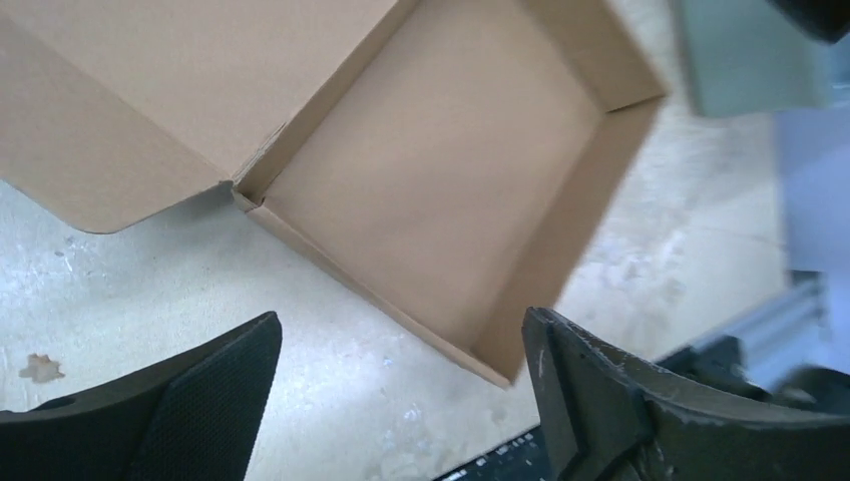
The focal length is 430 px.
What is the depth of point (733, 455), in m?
0.055
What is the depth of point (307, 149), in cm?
26.7
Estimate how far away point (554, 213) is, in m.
0.344
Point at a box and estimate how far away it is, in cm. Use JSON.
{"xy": [420, 129], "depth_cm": 30.1}
